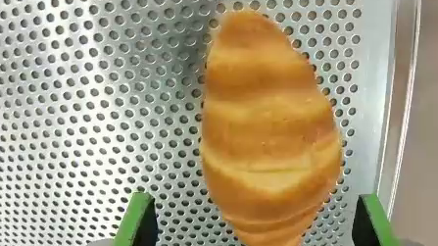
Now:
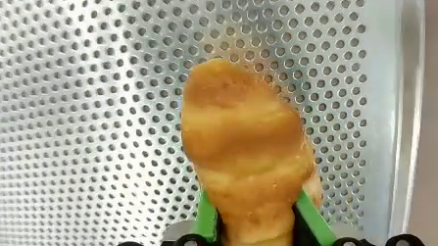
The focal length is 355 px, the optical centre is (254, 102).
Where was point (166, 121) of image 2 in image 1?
[143, 76]
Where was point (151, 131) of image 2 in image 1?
[126, 89]
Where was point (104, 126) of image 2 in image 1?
[74, 83]
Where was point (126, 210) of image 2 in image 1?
[95, 178]
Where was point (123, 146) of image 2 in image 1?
[95, 105]
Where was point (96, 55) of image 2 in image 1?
[71, 2]
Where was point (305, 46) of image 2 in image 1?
[298, 0]
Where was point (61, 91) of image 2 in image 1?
[30, 42]
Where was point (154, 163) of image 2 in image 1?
[127, 124]
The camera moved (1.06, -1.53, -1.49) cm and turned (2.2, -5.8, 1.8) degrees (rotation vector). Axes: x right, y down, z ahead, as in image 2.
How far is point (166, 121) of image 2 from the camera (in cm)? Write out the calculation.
In image 1: (143, 76)
Lens distortion: too large to triangulate
Depth ≈ 19.4 cm
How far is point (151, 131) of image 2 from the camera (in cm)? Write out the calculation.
In image 1: (126, 89)
Lens distortion: too large to triangulate
Depth ≈ 19.8 cm
